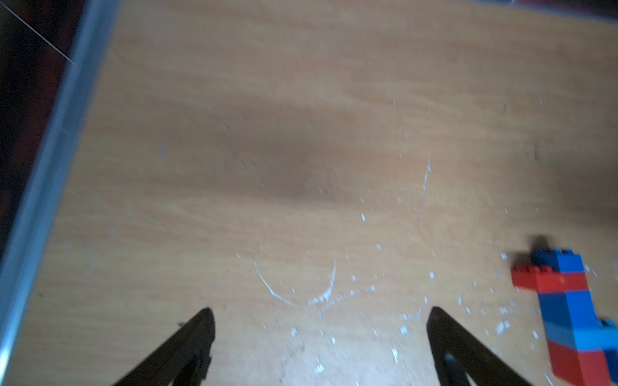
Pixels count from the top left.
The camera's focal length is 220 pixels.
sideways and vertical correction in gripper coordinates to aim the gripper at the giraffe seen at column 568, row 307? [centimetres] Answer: right: 28.9 and down: 12.9
